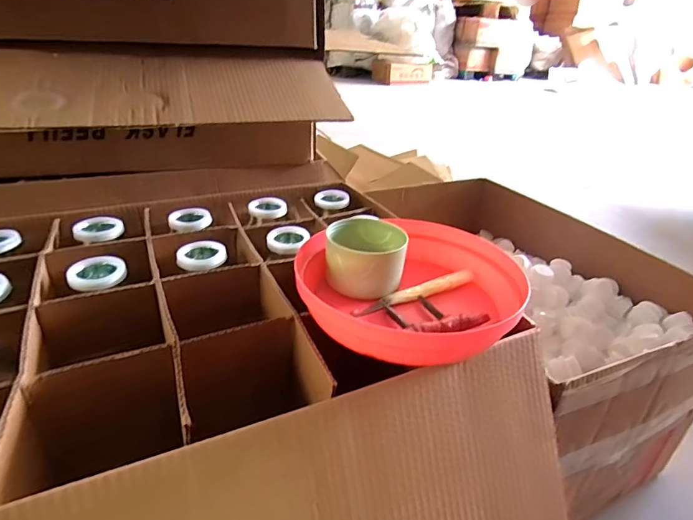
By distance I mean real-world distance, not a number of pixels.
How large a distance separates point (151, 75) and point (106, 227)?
228 mm

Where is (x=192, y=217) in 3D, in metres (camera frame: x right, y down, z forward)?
(-0.227, -0.064, 0.663)

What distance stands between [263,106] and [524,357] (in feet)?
1.564

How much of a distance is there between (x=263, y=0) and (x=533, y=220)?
74.6cm

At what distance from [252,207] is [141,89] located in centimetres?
21.7

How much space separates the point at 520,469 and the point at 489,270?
0.672ft

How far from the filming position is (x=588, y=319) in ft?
2.562

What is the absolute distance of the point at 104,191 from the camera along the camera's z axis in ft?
2.603

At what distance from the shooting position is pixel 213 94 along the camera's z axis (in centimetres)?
64.1

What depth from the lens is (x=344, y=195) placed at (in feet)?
2.462

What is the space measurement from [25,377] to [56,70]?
462 millimetres

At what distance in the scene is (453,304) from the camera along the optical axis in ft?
1.518

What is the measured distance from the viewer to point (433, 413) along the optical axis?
0.386 m

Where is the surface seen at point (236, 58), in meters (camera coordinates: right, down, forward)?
(-0.179, -0.329, 0.730)

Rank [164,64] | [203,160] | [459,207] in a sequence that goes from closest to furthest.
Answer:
[164,64]
[203,160]
[459,207]

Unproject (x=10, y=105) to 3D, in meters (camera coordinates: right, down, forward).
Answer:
(-0.409, -0.189, 0.558)

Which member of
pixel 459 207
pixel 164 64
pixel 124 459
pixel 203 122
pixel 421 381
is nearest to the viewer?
pixel 421 381

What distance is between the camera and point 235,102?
0.633 metres

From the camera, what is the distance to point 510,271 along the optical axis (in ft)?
1.526

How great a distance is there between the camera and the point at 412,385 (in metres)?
0.376

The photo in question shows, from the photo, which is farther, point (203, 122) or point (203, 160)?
point (203, 160)

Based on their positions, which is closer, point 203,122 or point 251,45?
point 203,122
